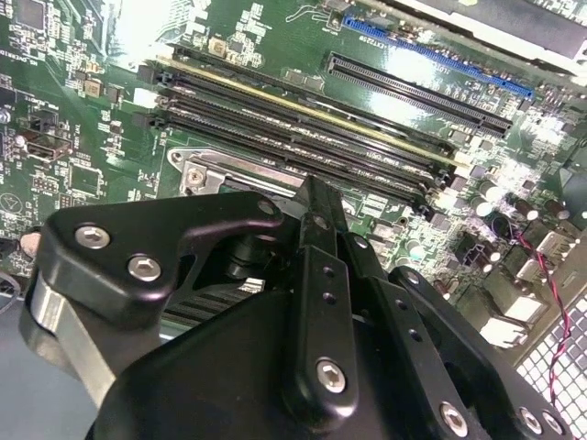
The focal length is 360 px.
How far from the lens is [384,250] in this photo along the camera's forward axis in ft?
0.692

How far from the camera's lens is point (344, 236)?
0.427 ft

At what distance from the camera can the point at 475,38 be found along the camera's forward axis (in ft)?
0.325

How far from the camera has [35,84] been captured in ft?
0.569

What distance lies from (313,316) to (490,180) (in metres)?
0.157

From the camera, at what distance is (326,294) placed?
8.6 cm

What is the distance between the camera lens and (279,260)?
0.117 meters

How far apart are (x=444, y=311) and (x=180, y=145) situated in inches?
5.68

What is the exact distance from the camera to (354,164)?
0.184 meters

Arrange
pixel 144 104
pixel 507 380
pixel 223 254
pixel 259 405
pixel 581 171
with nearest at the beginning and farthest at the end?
pixel 259 405 → pixel 507 380 → pixel 223 254 → pixel 144 104 → pixel 581 171

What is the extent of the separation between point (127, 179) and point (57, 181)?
40mm

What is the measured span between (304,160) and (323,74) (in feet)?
0.136

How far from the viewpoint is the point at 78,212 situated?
0.076m

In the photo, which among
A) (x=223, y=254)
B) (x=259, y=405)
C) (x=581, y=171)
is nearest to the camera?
(x=259, y=405)

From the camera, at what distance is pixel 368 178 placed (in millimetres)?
190

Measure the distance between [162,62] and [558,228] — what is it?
0.697 feet

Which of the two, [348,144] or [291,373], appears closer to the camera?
[291,373]

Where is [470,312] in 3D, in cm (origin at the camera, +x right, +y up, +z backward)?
(10.6, -5.6, -21.4)

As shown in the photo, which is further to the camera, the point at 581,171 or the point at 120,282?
the point at 581,171

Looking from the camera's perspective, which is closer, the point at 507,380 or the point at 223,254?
the point at 507,380

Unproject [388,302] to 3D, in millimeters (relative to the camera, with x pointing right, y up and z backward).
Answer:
(25, -22, -94)

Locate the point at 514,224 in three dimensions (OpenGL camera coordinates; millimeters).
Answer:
(117, -4, -190)

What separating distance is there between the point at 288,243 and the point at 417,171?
0.101 m
